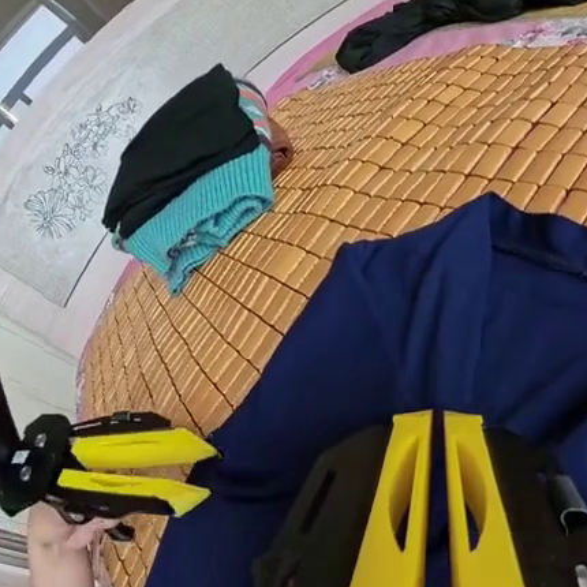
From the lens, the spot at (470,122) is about 35.6 centimetres away.
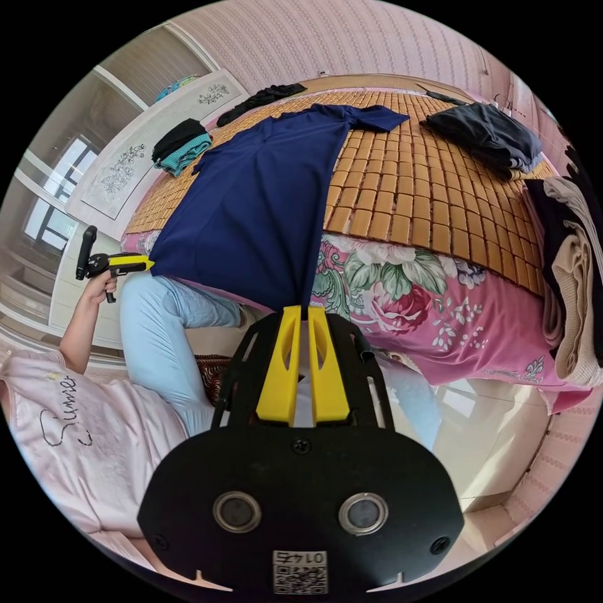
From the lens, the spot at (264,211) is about 24.6 centimetres away.
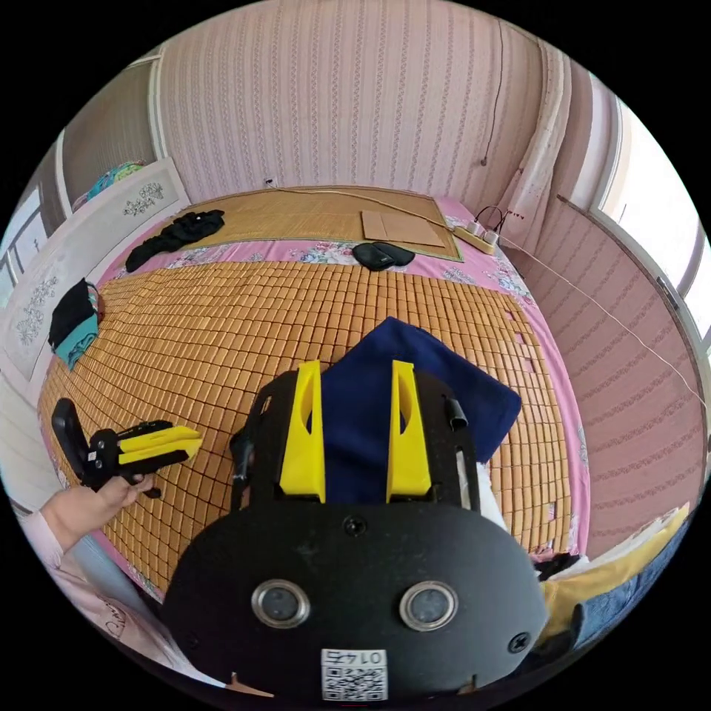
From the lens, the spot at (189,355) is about 37.0 centimetres away.
